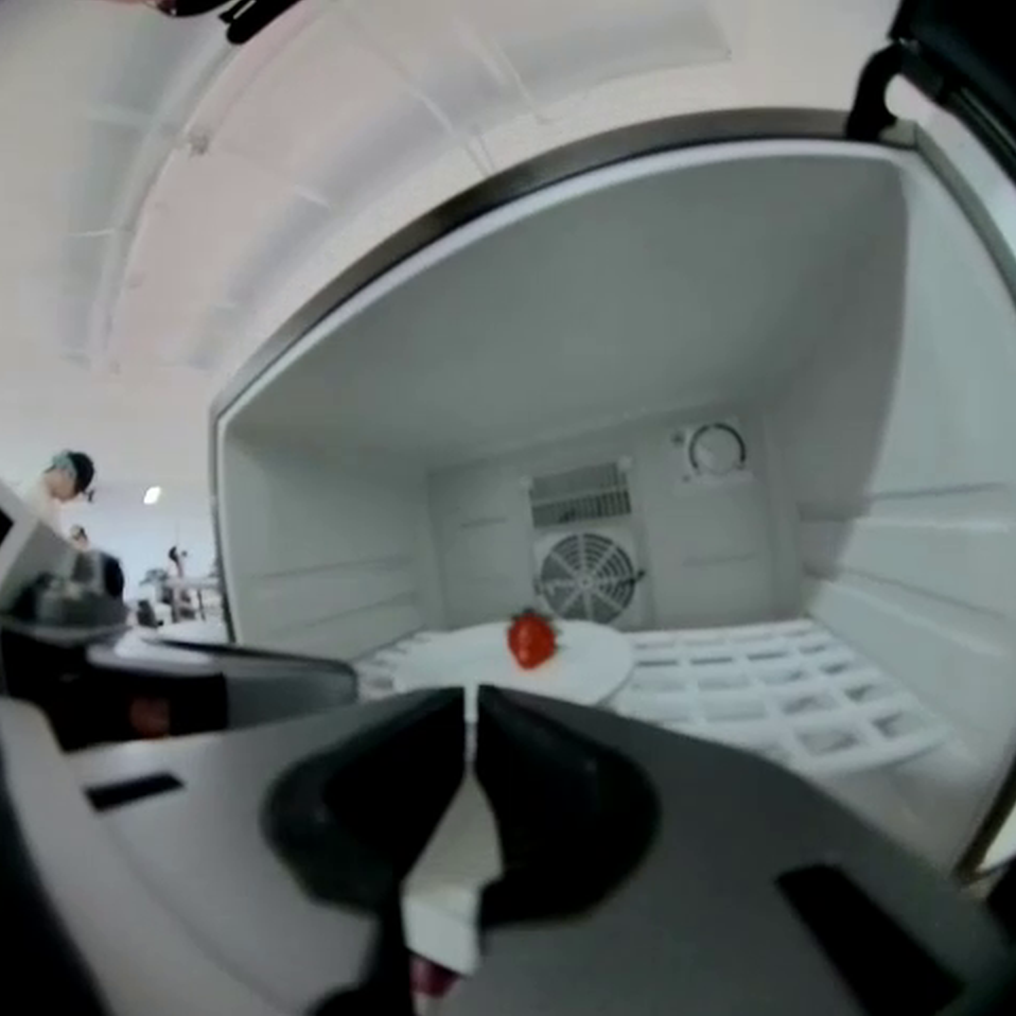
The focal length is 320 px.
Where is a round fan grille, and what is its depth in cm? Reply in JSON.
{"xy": [584, 575], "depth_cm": 26.0}
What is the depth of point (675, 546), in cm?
22.8
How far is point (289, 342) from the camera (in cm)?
13.0
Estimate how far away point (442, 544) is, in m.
0.342
